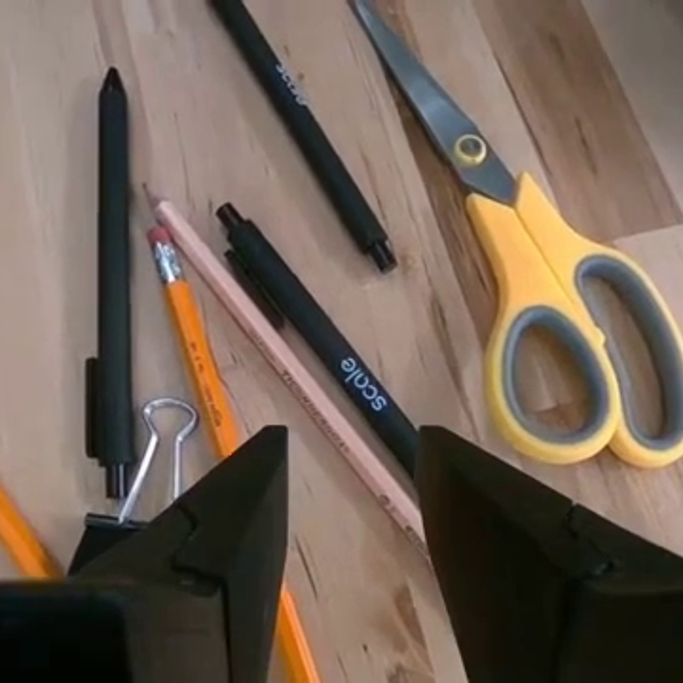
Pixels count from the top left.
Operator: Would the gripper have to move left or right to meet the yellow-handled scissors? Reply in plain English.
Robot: The answer is right.
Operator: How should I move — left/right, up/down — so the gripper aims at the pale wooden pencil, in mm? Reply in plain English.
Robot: Approximately 7 millimetres to the right and 38 millimetres down.
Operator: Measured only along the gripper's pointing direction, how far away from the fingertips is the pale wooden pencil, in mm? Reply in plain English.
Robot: 57 millimetres more.
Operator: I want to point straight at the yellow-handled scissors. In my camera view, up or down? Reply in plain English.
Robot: It has to go up to point at the yellow-handled scissors.
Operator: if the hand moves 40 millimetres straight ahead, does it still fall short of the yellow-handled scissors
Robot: Yes.
